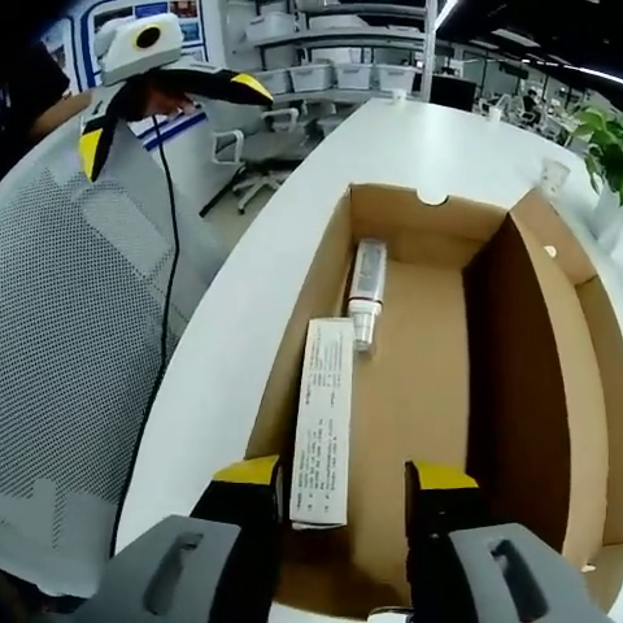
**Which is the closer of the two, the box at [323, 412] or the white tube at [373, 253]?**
The box.

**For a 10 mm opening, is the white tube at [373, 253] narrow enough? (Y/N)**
N.

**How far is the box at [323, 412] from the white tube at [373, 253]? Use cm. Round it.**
About 17 cm.

